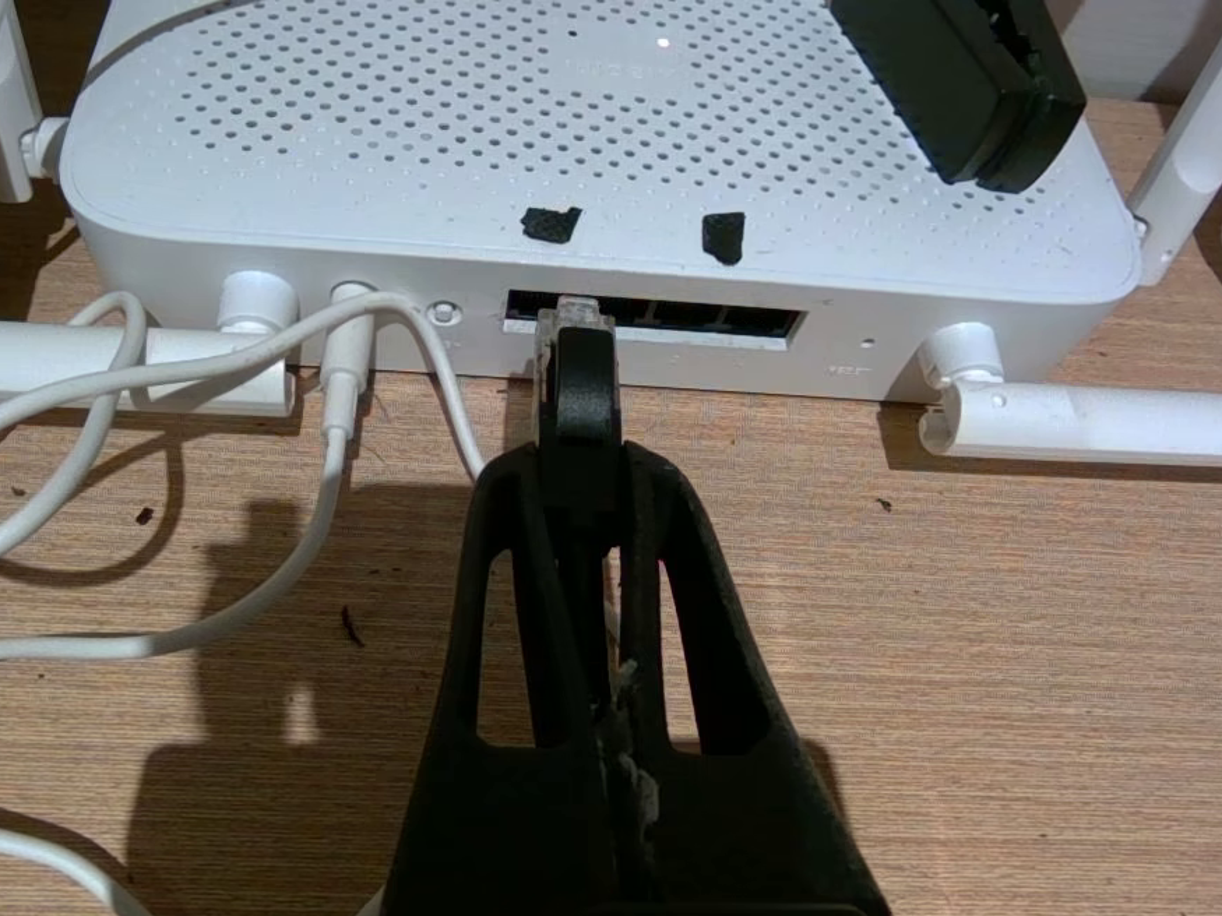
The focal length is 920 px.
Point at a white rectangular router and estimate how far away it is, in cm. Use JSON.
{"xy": [314, 141], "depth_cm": 16.1}
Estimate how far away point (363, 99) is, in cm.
16.7
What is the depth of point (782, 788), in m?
0.08
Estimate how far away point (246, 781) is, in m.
0.14
